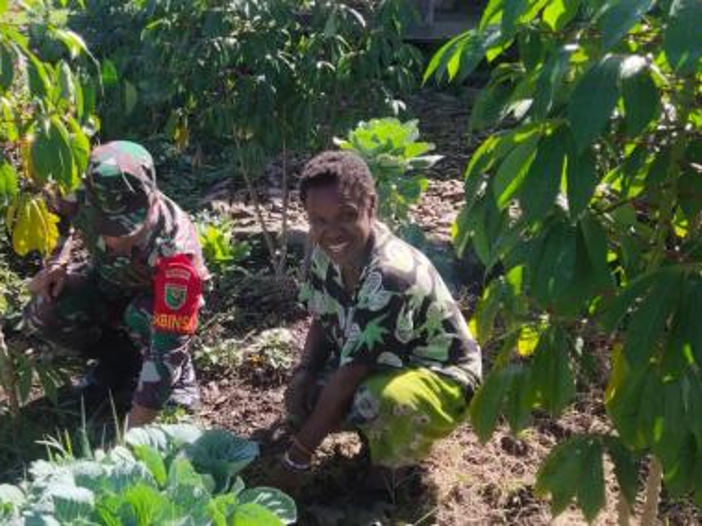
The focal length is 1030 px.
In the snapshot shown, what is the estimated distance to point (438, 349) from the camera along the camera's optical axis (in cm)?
284

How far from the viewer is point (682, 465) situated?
177cm

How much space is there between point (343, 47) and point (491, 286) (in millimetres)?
2262

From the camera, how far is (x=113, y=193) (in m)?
2.90

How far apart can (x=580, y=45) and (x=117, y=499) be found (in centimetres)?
121

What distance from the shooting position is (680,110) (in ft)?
5.67

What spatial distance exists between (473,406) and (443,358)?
0.78 meters

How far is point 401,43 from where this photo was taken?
162 inches

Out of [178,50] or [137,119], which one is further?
[137,119]

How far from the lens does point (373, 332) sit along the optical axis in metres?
2.69

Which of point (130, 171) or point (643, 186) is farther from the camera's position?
point (130, 171)

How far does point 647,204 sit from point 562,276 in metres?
0.42

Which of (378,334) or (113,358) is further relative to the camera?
(113,358)

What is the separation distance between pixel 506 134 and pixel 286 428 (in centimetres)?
177

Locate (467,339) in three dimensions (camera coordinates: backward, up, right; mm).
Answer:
(-2891, -214, 324)

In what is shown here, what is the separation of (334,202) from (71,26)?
485 centimetres

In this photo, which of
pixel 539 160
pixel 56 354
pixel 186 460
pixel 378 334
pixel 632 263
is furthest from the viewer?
pixel 56 354

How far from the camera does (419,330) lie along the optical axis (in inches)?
109

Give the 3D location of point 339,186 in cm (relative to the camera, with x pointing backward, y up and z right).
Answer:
(-255, 19, -3)

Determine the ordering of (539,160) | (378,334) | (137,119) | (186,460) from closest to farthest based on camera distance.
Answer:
(539,160), (186,460), (378,334), (137,119)

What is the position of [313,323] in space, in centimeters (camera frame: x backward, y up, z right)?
(-306, -18, -11)

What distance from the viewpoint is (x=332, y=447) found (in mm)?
3169

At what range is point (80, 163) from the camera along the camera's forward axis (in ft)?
8.61
